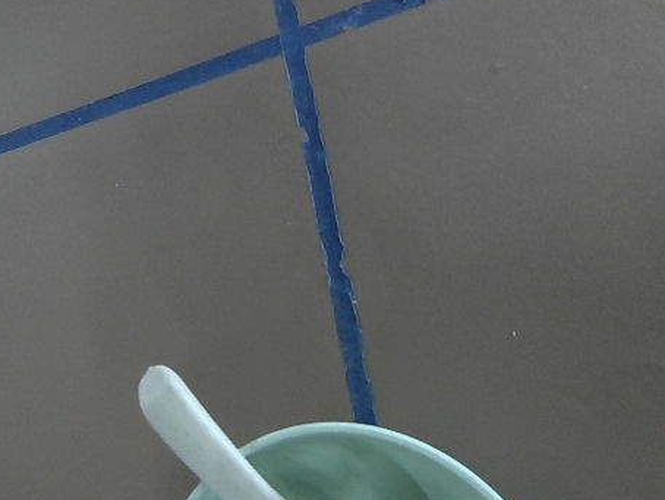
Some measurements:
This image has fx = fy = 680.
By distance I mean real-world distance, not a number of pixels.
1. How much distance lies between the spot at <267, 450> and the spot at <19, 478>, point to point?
approx. 162mm
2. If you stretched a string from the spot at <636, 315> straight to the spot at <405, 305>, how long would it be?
approx. 84mm
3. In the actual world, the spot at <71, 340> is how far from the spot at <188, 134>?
approx. 113mm
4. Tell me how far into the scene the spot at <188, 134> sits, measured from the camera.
approx. 312mm
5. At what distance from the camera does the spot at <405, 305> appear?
approx. 274mm
